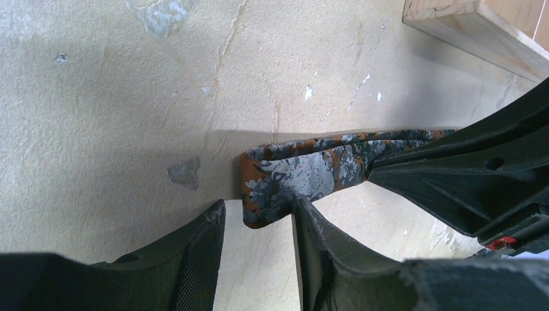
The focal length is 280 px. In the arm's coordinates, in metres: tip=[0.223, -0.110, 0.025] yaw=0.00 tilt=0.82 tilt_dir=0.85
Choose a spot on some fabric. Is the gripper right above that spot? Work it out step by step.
Fabric: pixel (309, 168)
Spot straight below the gripper: (263, 205)
Error right in the picture ≈ 0.031 m
Error up in the picture ≈ 0.015 m
Picture right, in the arm's axes = (cos(yaw), sin(yaw)) = (cos(0.00), sin(0.00)) = (1.000, 0.000)
Picture up, in the arm's axes = (-sin(yaw), cos(yaw)) = (0.000, 1.000)
Move = error right × picture right + error up × picture up = 0.031 × (1.000, 0.000) + 0.015 × (0.000, 1.000) = (0.031, 0.015) m
Target = tip + move = (0.223, -0.110) + (0.031, 0.015) = (0.254, -0.095) m
Length of the move = √(0.031² + 0.015²) = 0.034 m
Lined up (within 0.02 m)? 0.034 ≥ 0.02, so no
